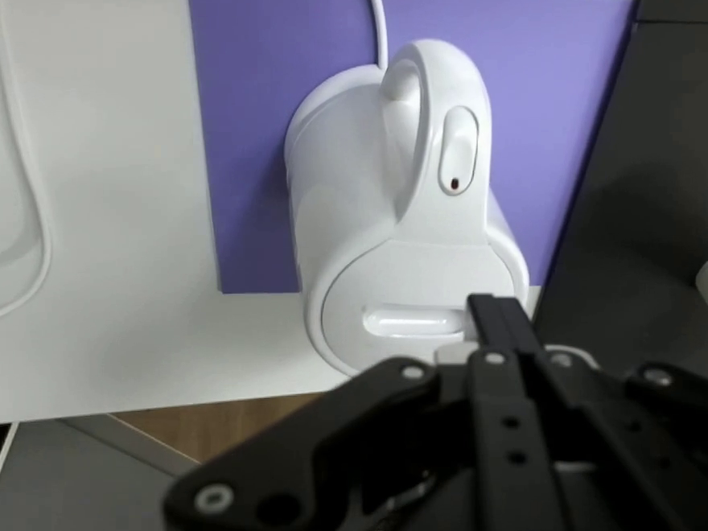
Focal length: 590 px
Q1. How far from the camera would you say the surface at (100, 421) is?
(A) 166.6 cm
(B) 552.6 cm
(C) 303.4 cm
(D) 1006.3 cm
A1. A

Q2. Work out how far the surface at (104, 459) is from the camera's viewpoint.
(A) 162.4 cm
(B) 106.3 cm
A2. A

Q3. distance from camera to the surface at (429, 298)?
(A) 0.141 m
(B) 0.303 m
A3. B

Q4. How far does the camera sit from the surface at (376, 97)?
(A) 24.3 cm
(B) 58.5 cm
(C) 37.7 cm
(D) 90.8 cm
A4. C

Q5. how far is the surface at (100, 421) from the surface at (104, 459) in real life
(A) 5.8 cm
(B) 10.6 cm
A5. B

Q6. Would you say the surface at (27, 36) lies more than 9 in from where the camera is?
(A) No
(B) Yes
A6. B

